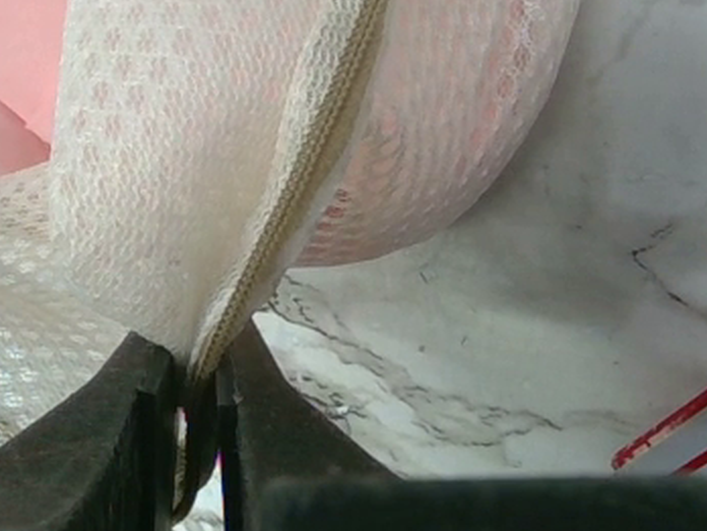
The range from the camera to the point at (291,135) is 4 inches.
The range from the camera to the point at (608,127) is 7 inches.
The range from the camera to the point at (265,395) is 4 inches.
